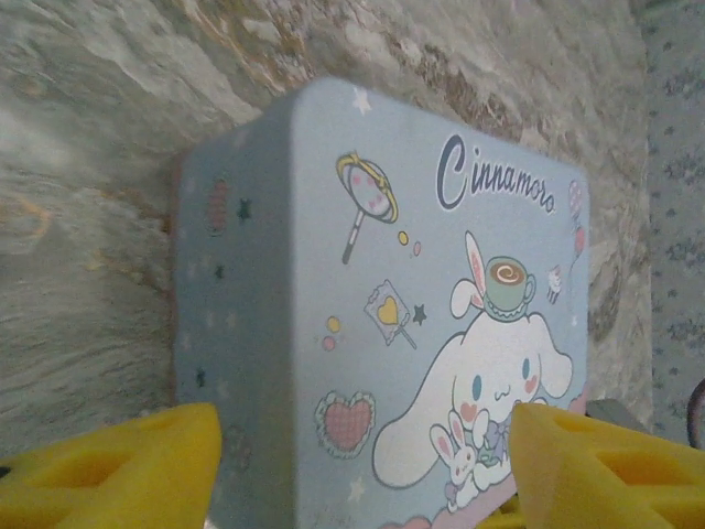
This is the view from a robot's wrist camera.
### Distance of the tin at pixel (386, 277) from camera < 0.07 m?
no

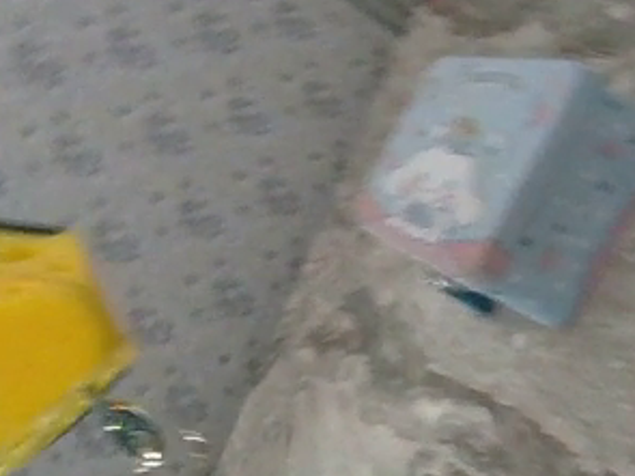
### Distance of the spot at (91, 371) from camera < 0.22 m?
yes

